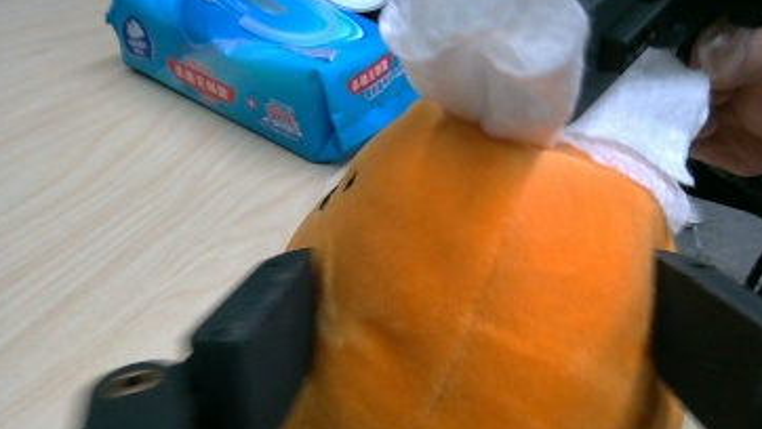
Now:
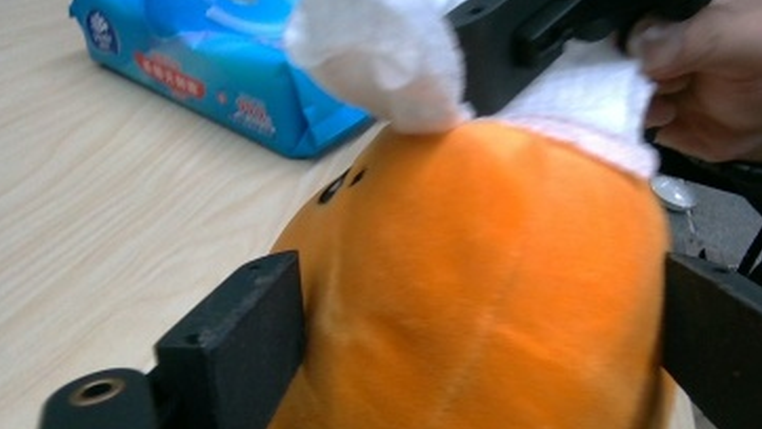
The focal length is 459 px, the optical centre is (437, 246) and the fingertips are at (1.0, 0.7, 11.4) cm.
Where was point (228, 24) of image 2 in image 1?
[260, 32]
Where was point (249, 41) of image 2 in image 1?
[280, 48]
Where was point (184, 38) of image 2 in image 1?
[217, 45]
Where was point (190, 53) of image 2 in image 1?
[222, 59]
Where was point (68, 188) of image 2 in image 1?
[104, 185]
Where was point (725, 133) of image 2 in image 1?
[761, 147]
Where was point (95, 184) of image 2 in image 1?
[130, 182]
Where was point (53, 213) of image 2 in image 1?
[91, 209]
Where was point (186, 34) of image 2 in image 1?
[219, 41]
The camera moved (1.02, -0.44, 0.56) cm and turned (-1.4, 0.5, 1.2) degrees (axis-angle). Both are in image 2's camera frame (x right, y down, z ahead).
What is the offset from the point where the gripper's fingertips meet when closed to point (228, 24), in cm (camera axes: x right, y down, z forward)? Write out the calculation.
Match in image 1: (260, 32)
Lens distortion: small
With the camera's turn undone = (260, 32) rotated by (1.4, -0.5, -1.2) degrees = (249, 21)
Parallax in x = 249 - 228 = 21 px
Pixels from centre = 249 - 437 = -188 px
Depth = (focal length × move right - pixels from centre × move ahead) / parallax = (459 × 1.02 - (-188) × 0.56) / 21 = (468.18 - (-105.28)) / 21 = 573.46 / 21 = 27.3 cm
Right of the camera ≈ -12.6 cm
Down from the camera ≈ -13.4 cm
From the fingertips = (right, down, depth) - fingertips = (-12.6, -13.4, 27.3) - (1.0, 0.7, 11.4) = (-13.6, -14.1, 15.9) cm
Between the fingers? no
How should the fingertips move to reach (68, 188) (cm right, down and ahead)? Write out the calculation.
Match in image 1: (104, 185)
Lens distortion: small
With the camera's turn undone = (104, 185) rotated by (1.4, -0.5, -1.2) degrees = (95, 180)
Parallax in x = 95 - 68 = 27 px
Pixels from centre = 95 - 437 = -342 px
Depth = (focal length × move right - pixels from centre × move ahead) / parallax = (459 × 1.02 - (-342) × 0.56) / 27 = (468.18 - (-191.52)) / 27 = 659.7 / 27 = 24.4 cm
Right of the camera ≈ -19.9 cm
Down from the camera ≈ -3.1 cm
From the fingertips = (right, down, depth) - fingertips = (-19.9, -3.1, 24.4) - (1.0, 0.7, 11.4) = (-20.9, -3.8, 13.0) cm
Between the fingers? no
